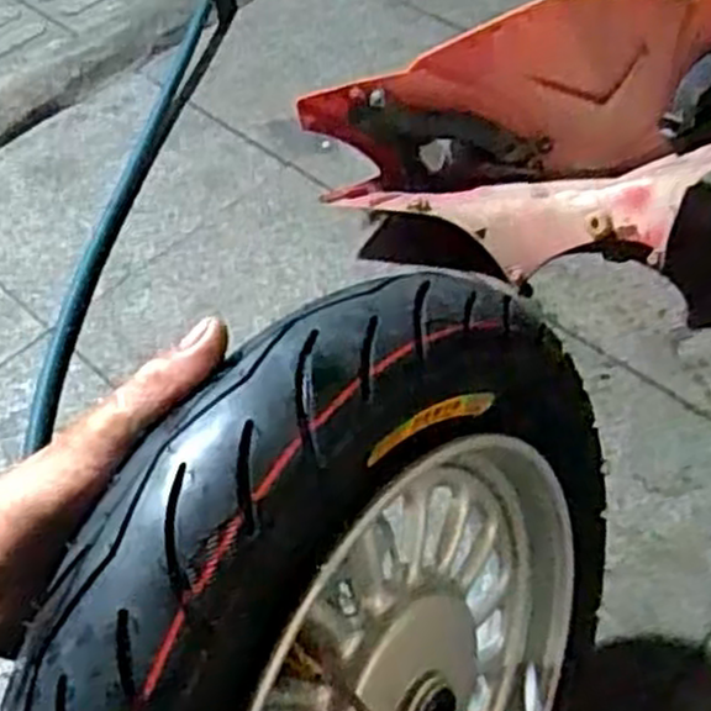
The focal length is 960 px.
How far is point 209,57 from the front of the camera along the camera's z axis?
1.13 m

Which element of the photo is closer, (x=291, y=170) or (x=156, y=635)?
(x=156, y=635)

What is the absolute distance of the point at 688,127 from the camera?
0.82 m

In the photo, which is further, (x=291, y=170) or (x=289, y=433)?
(x=291, y=170)

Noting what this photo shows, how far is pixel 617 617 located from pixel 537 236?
0.36 m

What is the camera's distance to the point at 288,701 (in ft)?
1.32

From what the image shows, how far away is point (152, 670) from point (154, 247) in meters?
0.67

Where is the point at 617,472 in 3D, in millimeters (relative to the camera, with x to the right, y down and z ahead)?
(201, 89, 739)

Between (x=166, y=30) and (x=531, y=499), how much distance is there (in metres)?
0.87

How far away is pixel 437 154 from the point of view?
91.0 cm

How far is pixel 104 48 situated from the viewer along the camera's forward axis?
1140mm

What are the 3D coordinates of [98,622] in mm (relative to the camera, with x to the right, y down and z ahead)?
(-81, 84, 312)

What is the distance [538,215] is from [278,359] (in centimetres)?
57.7

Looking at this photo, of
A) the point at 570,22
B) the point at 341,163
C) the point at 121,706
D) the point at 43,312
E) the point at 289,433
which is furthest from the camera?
the point at 341,163

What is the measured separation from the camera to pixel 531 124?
89.4 centimetres

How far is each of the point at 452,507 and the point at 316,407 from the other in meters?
0.15

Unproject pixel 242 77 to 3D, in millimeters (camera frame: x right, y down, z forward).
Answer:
(-130, -322, 1105)

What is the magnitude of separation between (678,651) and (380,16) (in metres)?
0.83

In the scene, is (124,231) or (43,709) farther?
(124,231)

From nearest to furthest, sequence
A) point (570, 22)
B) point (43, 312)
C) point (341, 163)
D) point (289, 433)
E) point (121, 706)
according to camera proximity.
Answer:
point (121, 706), point (289, 433), point (570, 22), point (43, 312), point (341, 163)

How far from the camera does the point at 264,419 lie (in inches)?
13.43

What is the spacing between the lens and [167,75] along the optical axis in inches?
43.87

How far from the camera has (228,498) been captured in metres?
0.33
